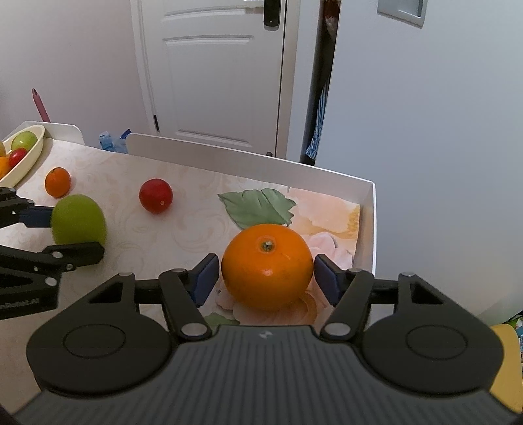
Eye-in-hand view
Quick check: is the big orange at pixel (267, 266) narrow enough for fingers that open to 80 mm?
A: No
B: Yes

B: Yes

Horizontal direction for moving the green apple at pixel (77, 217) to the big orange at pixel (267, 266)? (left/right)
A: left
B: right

B: right

